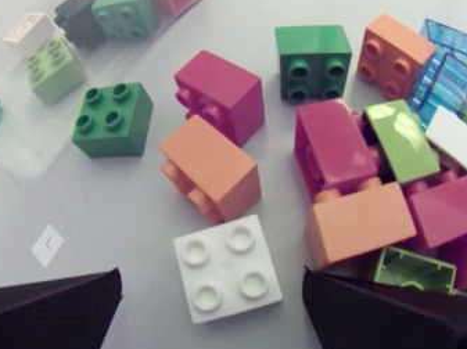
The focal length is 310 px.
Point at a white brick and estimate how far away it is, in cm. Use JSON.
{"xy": [227, 267], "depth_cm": 10.4}
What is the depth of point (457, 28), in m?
0.14
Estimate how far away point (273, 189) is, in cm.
13.1
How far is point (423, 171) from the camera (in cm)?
8.9
